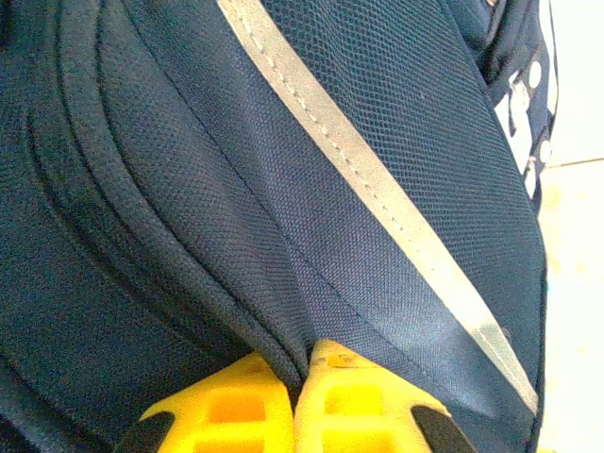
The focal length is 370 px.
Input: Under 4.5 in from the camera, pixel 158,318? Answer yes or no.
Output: yes
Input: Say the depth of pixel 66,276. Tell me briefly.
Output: Pixel 66,276 sits about 2.8 in away.
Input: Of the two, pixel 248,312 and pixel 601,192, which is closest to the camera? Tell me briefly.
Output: Pretty sure it's pixel 248,312.
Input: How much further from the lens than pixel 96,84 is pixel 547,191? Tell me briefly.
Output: 22.1 in more distance.
